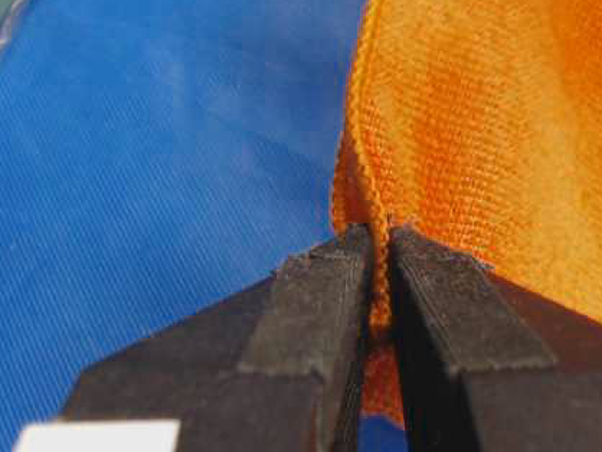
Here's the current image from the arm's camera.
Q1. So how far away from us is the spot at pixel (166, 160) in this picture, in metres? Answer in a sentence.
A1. It's roughly 0.263 m from the lens.

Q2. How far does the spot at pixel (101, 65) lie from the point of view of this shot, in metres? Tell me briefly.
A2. 0.280 m or so.

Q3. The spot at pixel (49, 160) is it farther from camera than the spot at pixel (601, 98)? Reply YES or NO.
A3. YES

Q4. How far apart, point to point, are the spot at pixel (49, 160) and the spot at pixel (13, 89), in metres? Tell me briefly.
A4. 0.028 m or so.

